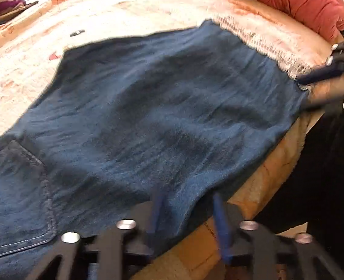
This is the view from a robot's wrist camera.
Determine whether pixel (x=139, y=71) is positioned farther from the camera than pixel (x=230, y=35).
no

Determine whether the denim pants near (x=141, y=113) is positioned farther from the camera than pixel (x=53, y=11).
no

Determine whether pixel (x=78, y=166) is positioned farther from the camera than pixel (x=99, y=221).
yes

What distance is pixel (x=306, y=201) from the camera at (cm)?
19.9

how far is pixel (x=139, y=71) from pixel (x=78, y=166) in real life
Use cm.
11.1

